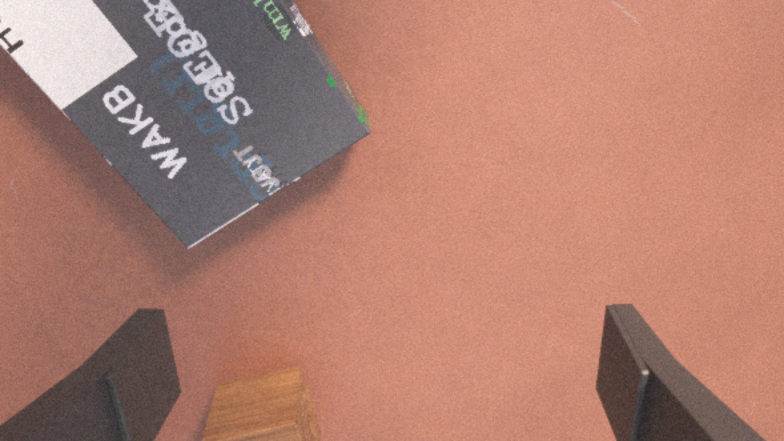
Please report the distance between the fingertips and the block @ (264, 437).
~0.12 m

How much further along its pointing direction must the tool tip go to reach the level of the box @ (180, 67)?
~0.07 m

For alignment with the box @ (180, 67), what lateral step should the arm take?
Left 0.07 m

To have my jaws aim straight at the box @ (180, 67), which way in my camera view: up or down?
Up

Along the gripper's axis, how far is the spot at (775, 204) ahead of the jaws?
~0.13 m

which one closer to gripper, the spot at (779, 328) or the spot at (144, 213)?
The spot at (144, 213)

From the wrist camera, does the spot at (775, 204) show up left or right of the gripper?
Right

